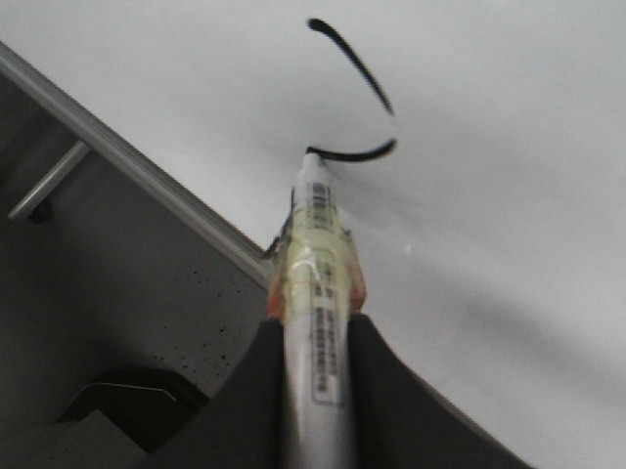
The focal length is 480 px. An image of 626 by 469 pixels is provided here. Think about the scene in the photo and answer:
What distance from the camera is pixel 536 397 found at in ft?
0.56

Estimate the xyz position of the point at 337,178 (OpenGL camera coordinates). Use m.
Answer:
(0.007, 0.016, -0.171)

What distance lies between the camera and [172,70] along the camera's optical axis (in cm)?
19.1

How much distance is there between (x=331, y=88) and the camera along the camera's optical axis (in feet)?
0.50

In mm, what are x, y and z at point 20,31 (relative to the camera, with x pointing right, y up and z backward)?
(-145, 94, -235)

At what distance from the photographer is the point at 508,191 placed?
0.14 metres

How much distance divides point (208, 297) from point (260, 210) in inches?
35.68

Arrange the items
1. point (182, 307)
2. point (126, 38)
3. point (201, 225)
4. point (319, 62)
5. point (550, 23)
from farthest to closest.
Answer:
1. point (182, 307)
2. point (201, 225)
3. point (126, 38)
4. point (319, 62)
5. point (550, 23)

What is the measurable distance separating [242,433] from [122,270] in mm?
1117

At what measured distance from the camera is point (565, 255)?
13.7 cm

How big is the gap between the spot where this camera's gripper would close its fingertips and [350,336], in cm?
1.8

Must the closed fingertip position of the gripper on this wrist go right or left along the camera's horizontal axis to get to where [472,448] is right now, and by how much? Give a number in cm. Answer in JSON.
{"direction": "right", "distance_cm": 2.0}

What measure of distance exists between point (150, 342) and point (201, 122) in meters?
0.96

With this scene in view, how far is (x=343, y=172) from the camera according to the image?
16.8 centimetres

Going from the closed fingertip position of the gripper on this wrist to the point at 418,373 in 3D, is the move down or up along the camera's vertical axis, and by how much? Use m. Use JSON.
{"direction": "down", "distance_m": 0.032}

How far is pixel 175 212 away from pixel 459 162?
14.7 centimetres

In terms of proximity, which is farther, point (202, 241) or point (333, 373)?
point (202, 241)

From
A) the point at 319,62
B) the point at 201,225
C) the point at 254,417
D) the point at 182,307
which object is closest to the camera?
the point at 254,417

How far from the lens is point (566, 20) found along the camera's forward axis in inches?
4.25

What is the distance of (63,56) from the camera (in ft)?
0.74

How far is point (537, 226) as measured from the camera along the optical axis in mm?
137

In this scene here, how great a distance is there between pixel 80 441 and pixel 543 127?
862mm

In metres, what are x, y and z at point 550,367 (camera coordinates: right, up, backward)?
(0.078, -0.048, -0.161)

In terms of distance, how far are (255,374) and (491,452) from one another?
41 millimetres

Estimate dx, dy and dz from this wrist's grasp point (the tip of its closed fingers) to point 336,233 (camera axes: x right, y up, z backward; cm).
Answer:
(0.5, 2.9, -1.1)

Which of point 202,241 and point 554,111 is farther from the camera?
point 202,241
